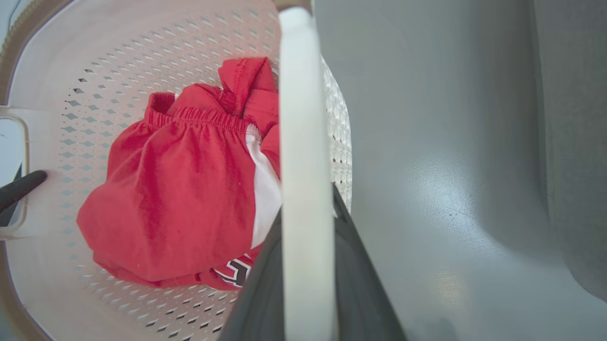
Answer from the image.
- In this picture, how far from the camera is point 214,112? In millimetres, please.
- Around 163 mm
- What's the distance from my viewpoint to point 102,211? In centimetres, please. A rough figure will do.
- Around 15 cm
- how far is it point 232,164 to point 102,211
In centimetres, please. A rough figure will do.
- Around 10 cm
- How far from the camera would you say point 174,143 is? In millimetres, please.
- Around 160 mm
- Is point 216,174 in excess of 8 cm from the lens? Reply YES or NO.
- YES
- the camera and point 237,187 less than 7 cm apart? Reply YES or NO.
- NO
